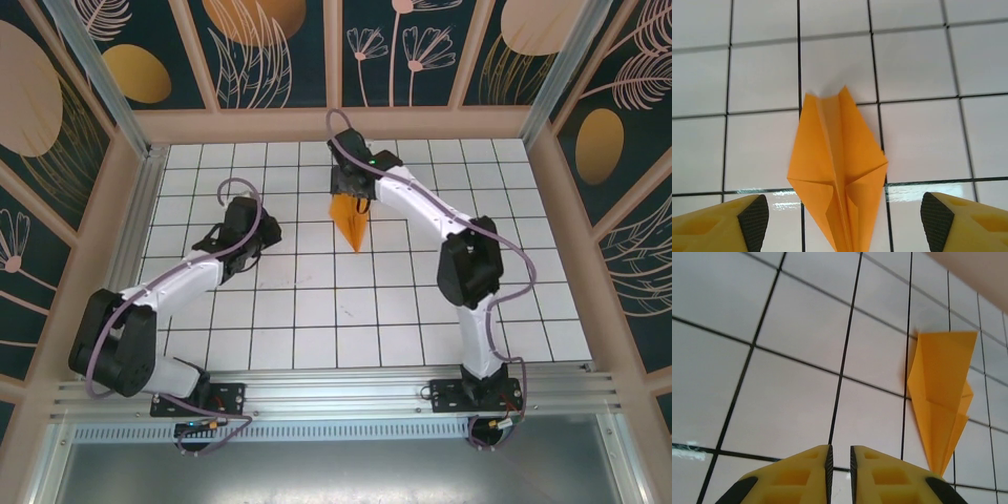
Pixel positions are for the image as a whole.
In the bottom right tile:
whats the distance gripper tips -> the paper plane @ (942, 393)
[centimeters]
23 cm
